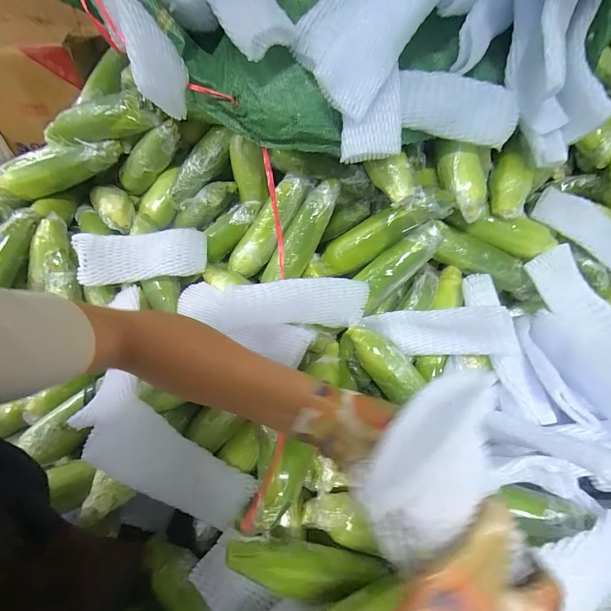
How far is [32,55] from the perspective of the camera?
653 millimetres

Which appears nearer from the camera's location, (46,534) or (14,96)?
(46,534)

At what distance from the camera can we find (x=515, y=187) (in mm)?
494

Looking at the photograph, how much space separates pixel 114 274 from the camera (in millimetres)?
485

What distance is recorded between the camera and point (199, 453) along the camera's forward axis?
379mm

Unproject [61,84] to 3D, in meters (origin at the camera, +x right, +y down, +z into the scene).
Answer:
(-0.534, -0.482, 0.699)

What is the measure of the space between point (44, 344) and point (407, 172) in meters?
0.453

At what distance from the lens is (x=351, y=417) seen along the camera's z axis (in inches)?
10.33

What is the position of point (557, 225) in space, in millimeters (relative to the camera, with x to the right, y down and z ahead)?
(420, -133, 559)

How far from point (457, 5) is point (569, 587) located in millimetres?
609

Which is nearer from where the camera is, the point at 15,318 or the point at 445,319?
the point at 15,318

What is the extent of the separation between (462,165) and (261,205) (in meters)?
0.299

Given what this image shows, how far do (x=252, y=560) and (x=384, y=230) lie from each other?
438 millimetres

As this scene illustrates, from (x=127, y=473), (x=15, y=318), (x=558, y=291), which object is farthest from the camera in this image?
(x=558, y=291)

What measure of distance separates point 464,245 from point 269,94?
1.189 feet

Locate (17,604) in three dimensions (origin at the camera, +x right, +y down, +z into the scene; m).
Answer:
(-0.363, 0.376, 0.386)

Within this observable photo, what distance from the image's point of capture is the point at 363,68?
348 mm

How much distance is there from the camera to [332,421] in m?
0.264

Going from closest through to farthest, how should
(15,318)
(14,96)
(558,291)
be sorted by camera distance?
(15,318) → (558,291) → (14,96)

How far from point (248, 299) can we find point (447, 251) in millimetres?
336

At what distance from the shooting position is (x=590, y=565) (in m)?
0.298

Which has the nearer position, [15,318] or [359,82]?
[15,318]

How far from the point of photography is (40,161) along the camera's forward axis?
1.766 feet
